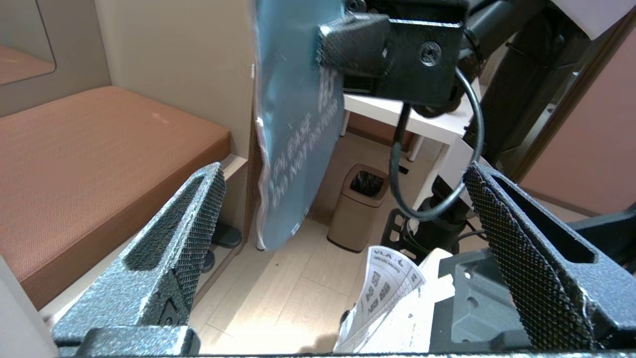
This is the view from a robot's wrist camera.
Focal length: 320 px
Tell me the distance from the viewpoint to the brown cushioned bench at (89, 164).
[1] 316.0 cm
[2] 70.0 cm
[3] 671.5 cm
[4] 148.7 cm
[2] 70.0 cm
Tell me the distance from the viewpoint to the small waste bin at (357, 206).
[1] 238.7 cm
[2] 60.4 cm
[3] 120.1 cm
[3] 120.1 cm
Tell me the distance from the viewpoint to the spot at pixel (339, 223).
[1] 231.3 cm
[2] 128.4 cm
[2] 128.4 cm
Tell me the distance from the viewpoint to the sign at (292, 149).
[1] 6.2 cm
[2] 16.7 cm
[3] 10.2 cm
[3] 10.2 cm
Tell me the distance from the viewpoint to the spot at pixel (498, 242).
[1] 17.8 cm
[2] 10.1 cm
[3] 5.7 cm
[2] 10.1 cm
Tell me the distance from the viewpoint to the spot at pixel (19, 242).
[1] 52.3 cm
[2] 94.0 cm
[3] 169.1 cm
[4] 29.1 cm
[1] 52.3 cm
